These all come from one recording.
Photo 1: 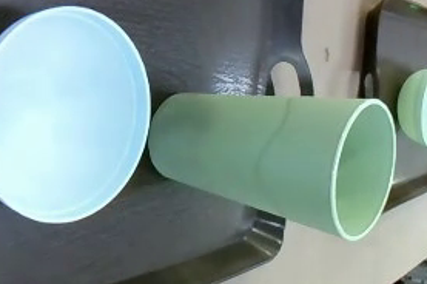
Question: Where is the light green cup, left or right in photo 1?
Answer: right

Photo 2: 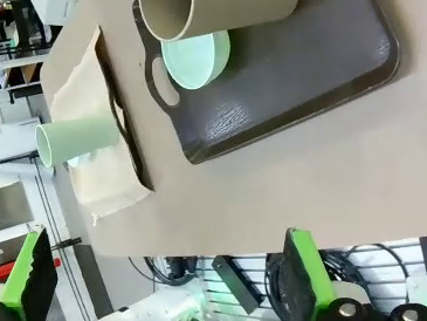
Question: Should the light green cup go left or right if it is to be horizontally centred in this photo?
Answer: right

